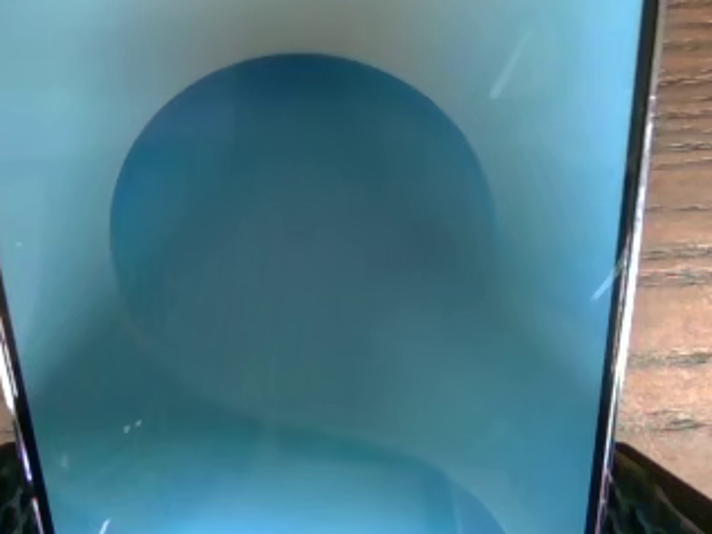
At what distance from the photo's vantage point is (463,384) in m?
0.087

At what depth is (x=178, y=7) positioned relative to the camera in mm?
71

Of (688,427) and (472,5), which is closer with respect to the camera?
(472,5)

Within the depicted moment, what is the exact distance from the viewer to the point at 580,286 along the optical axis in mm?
85

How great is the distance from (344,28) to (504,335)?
3.9cm

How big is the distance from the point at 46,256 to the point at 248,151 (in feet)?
0.087

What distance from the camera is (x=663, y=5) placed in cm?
7.8

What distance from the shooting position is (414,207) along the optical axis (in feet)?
0.260

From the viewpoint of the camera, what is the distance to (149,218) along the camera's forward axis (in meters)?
0.079

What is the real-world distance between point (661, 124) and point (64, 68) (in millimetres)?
66

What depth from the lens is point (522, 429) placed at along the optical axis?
3.56 inches

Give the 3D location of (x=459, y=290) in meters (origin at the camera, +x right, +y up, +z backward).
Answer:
(0.012, -0.003, -0.083)

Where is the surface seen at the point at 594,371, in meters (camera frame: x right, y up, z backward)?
(0.029, -0.012, -0.090)

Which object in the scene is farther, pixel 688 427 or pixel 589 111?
pixel 688 427

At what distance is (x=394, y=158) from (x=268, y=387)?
0.030m

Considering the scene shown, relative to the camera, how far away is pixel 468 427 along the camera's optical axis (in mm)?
89

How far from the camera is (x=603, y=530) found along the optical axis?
0.095m

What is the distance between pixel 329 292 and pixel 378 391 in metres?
0.014

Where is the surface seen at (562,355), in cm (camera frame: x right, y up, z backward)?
(2.4, -1.0, -8.8)

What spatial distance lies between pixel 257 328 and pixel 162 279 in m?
0.012
